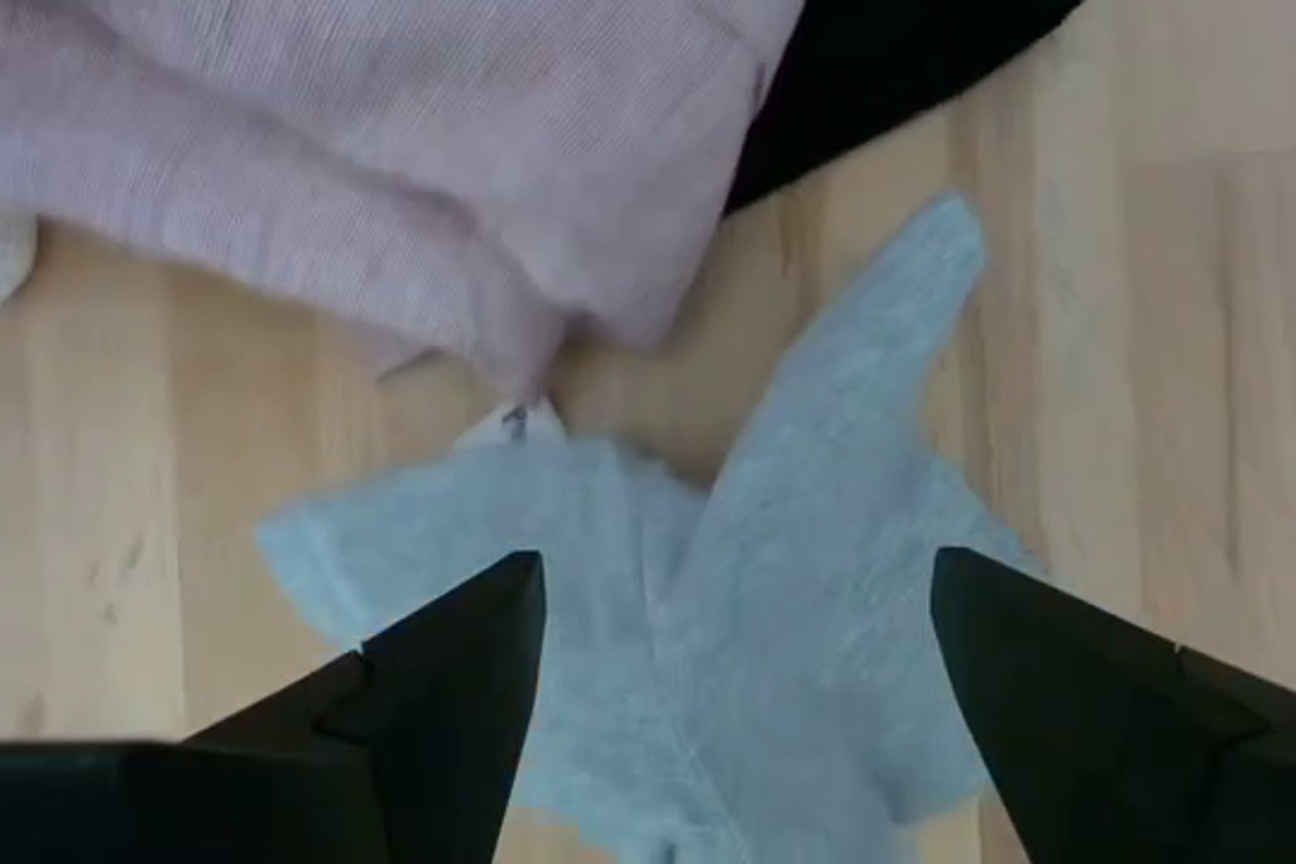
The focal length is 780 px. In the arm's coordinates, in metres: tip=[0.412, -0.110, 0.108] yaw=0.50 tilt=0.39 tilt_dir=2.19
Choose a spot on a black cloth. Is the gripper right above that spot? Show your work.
Black cloth: pixel (886, 56)
Spot straight below the gripper: (719, 524)
Error right in the picture ≈ 0.044 m
Error up in the picture ≈ 0.123 m
Picture right, in the arm's axes = (cos(yaw), sin(yaw)) = (cos(0.50), sin(0.50)) = (0.878, 0.479)
Picture up, in the arm's axes = (-sin(yaw), cos(yaw)) = (-0.479, 0.878)
Move = error right × picture right + error up × picture up = 0.044 × (0.878, 0.479) + 0.123 × (-0.479, 0.878) = (-0.020, 0.129) m
New position = tip + move = (0.412, -0.110) + (-0.020, 0.129) = (0.392, 0.019) m
Length of the move = √((-0.020)² + 0.129²) = 0.131 m
Lined up (within 0.02 m)? 0.131 ≥ 0.02, so no
